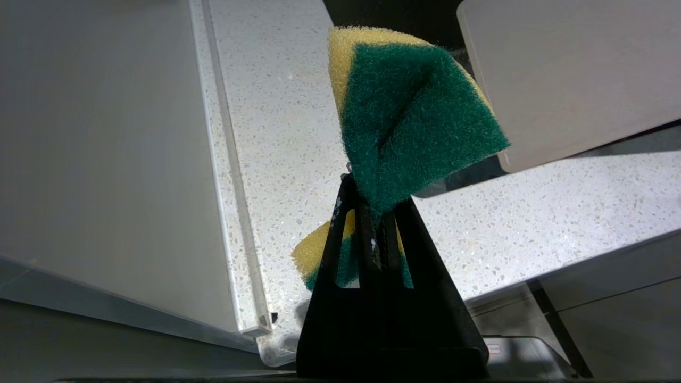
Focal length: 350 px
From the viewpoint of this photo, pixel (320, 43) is 45.1 centimeters away.
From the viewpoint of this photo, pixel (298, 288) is 30.0 centimeters away.
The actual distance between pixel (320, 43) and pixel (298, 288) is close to 31.8 centimeters.
